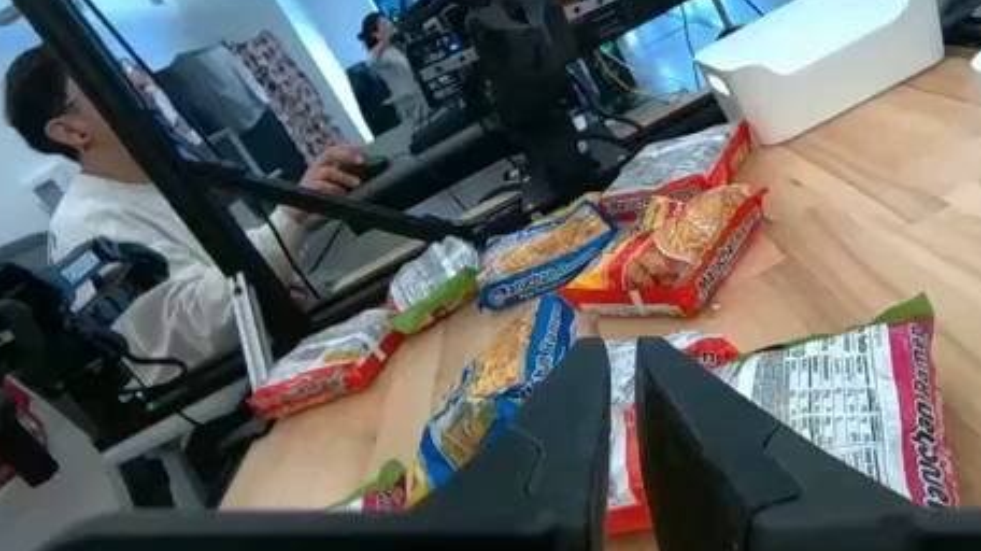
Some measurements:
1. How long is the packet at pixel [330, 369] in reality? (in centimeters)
15 cm.
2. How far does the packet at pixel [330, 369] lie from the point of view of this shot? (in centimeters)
60 cm.
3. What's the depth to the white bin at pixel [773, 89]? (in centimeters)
59 cm.
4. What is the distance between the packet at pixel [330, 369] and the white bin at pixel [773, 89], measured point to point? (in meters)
0.45 m.
